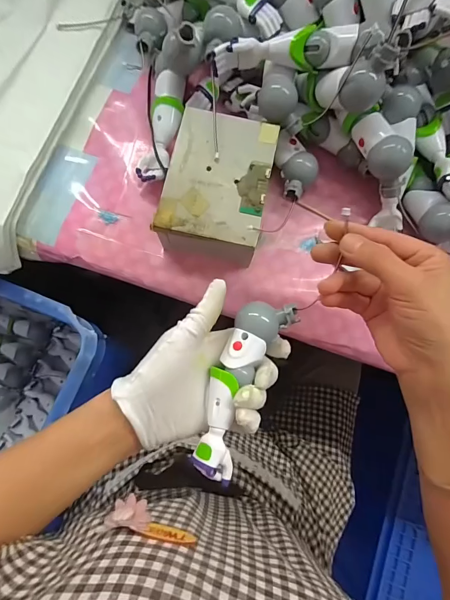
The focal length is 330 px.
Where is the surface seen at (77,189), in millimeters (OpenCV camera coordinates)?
(-162, -122, 367)

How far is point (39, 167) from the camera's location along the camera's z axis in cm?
34.4

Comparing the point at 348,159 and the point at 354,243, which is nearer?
the point at 354,243

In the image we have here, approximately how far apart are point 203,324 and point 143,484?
261mm

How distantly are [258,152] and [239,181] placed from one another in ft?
0.11

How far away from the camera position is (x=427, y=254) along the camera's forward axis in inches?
9.22

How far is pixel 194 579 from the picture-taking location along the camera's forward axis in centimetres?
18.5

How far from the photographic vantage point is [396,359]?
0.791ft

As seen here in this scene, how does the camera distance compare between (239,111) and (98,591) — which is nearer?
(98,591)

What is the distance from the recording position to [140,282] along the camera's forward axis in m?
0.35

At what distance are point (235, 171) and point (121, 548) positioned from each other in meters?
0.29

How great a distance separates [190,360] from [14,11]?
437mm

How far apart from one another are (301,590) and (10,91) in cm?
50.4

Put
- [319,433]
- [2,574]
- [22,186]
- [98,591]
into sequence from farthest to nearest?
[319,433], [22,186], [2,574], [98,591]

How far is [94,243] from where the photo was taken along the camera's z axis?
0.34 meters

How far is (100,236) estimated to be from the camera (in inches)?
13.40

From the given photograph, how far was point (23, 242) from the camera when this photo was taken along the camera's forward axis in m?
0.35

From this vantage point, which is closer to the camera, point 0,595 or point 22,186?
point 0,595

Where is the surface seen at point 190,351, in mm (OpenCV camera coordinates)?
(-26, 38, 248)

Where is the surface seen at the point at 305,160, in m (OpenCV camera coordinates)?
(0.081, -0.140, 0.334)

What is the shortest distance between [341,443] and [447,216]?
0.36 metres

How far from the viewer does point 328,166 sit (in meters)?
0.36

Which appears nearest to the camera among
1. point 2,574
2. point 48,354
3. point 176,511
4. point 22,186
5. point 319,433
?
point 2,574
